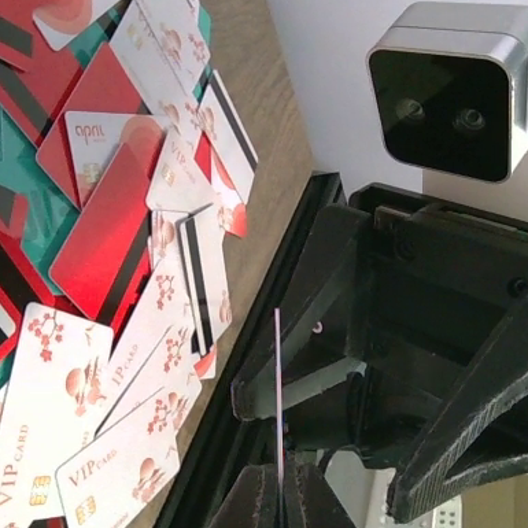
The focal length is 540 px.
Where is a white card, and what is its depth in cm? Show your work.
Location: (54, 403)
Edge pixels: (29, 516), (75, 317)
Apparent size = sqrt((75 - 29)^2 + (516 - 317)^2) = 204 px
True size ≈ 8.4 cm
Depth = focal length * true size / apparent size = 540 * 8.4 / 204 = 22.2 cm
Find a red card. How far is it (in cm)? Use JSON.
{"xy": [104, 89], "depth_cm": 26.5}
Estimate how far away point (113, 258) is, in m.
0.264
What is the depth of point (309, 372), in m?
0.180
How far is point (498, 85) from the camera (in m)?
0.134
